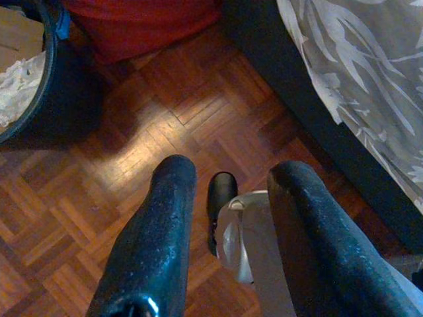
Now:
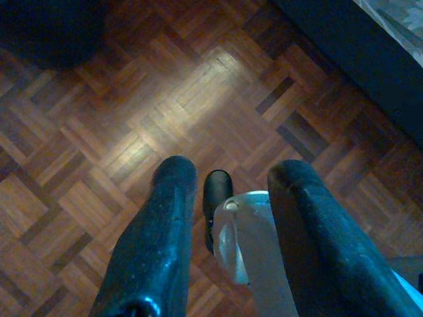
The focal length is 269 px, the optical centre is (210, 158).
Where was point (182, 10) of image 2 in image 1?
[184, 97]
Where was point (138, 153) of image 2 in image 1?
hidden
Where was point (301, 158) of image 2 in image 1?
hidden
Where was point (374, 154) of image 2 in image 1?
hidden
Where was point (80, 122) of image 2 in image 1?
[70, 207]
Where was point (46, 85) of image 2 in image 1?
[38, 166]
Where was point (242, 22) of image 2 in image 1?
[246, 115]
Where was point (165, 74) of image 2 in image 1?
hidden
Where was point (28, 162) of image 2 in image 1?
[15, 243]
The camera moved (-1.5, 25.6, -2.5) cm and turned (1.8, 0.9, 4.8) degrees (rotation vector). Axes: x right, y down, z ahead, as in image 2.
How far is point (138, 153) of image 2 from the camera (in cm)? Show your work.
In image 1: hidden, so can't triangulate
Estimated depth ≈ 65.1 cm
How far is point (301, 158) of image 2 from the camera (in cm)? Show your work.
In image 1: hidden, so can't triangulate
Estimated depth ≈ 66.6 cm
